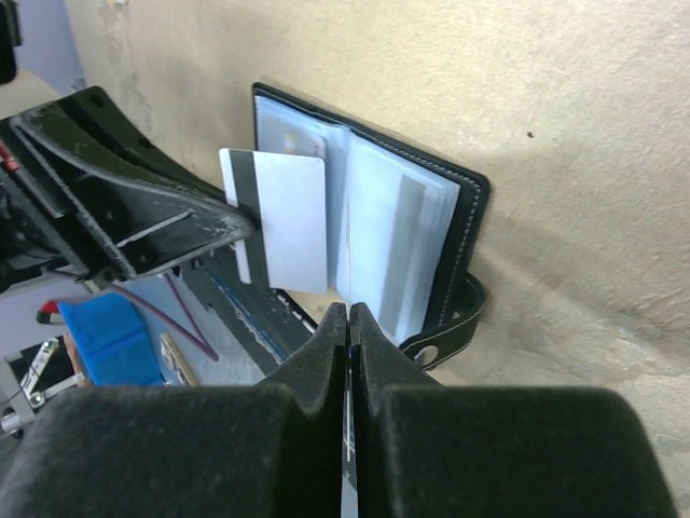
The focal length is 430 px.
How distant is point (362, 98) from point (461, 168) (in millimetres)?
60

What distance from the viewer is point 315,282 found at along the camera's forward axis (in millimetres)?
238

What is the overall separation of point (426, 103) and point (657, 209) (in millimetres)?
87

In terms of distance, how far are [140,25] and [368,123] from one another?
28.8cm

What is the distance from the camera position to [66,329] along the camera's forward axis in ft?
3.32

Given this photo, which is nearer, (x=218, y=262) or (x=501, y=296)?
(x=501, y=296)

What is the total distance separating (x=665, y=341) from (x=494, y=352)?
0.214 ft

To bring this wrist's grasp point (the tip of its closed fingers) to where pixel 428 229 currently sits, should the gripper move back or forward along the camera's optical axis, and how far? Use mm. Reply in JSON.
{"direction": "forward", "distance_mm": 24}

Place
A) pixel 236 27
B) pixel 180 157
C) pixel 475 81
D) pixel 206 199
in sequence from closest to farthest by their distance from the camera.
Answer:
pixel 475 81 < pixel 206 199 < pixel 236 27 < pixel 180 157

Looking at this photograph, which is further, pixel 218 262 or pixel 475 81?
pixel 218 262

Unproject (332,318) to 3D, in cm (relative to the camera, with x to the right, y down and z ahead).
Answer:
(-0.6, 1.6, 12.3)

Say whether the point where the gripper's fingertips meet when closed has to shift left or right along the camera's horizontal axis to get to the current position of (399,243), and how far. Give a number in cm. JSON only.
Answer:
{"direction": "right", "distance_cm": 2.2}

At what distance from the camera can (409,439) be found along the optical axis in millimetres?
32

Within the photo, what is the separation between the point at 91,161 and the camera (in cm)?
21.0

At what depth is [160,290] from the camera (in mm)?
627

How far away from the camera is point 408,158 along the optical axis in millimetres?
176

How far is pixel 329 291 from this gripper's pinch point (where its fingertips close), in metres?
0.12

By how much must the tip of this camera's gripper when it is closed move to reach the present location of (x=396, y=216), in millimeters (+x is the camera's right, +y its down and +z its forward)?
(20, -37, 35)

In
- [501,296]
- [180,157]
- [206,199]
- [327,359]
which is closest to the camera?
[327,359]

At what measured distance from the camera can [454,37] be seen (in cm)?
14.5

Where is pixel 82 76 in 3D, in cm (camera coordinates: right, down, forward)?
(-39.6, -27.7, 61.4)

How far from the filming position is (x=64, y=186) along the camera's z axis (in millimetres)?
214

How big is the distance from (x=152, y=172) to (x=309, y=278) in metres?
0.10

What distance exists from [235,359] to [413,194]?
338 mm

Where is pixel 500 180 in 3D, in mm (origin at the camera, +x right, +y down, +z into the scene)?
(53, -30, 151)

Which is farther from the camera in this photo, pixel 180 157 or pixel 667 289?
pixel 180 157

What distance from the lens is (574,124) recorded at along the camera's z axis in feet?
0.41
